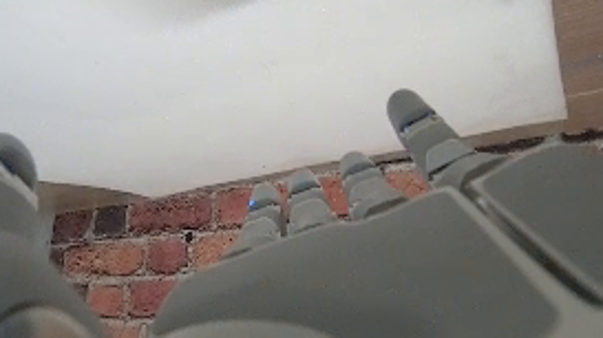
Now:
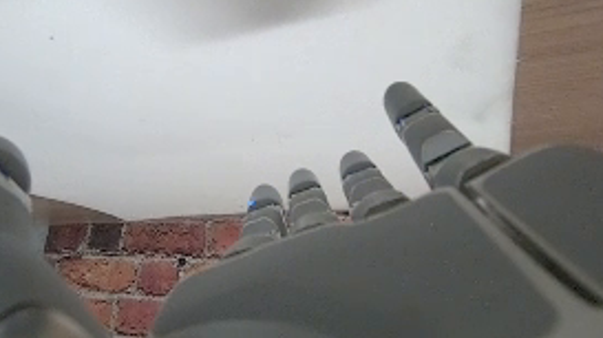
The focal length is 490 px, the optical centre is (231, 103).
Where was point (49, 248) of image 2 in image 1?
[56, 238]
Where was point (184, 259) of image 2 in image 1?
[191, 234]
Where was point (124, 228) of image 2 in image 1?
[129, 209]
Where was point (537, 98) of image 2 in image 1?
out of view
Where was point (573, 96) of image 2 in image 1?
out of view
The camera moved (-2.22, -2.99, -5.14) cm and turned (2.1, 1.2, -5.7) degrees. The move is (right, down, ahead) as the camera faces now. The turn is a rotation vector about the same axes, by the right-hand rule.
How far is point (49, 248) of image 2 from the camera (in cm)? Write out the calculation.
Match in image 1: (56, 238)
Lens distortion: small, but non-square pixels can throw off triangulation
Depth ~ 108.6 cm
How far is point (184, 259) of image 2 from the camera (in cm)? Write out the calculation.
Match in image 1: (191, 234)
Lens distortion: small, but non-square pixels can throw off triangulation
Depth ~ 93.9 cm
